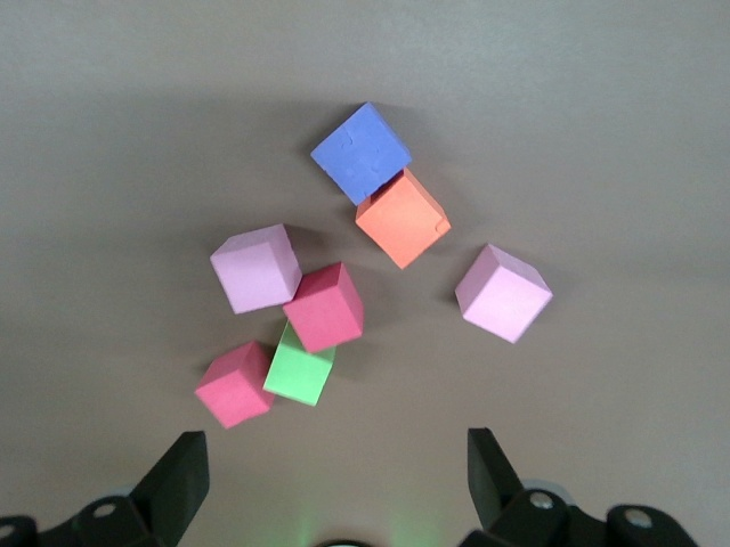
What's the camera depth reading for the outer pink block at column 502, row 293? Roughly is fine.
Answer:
The range from the camera to the outer pink block at column 502, row 293 is 0.41m.
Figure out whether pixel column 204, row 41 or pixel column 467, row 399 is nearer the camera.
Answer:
Between pixel column 204, row 41 and pixel column 467, row 399, the nearer to the camera turns out to be pixel column 204, row 41.
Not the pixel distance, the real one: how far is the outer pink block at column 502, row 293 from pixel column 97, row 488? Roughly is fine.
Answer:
From the outer pink block at column 502, row 293 to pixel column 97, row 488 it is 0.62m.
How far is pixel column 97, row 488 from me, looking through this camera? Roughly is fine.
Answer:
Pixel column 97, row 488 has a depth from the camera of 0.62m.
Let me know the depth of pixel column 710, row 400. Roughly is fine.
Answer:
The distance from the camera to pixel column 710, row 400 is 0.51m.
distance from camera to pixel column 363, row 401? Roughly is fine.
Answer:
In camera coordinates, pixel column 363, row 401 has a depth of 0.54m.
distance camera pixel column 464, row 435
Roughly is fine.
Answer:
From the viewpoint of this photo, pixel column 464, row 435 is 0.55m away.
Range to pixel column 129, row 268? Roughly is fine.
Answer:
The photo places pixel column 129, row 268 at a depth of 0.48m.
